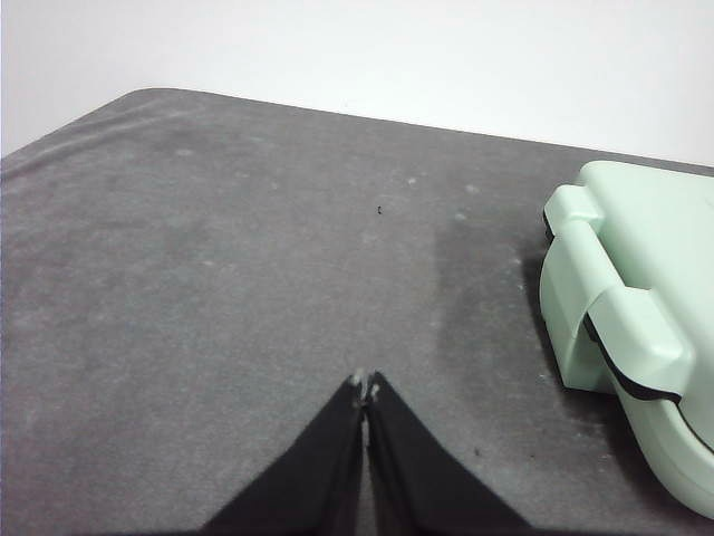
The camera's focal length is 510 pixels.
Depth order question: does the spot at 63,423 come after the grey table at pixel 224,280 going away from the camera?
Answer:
No
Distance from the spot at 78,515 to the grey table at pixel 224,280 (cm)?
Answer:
17.0 centimetres
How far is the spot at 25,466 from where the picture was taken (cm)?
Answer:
22.0 centimetres
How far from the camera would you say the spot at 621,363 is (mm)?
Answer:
221 millimetres
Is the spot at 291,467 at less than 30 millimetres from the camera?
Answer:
No
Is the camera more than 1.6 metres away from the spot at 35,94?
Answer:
No
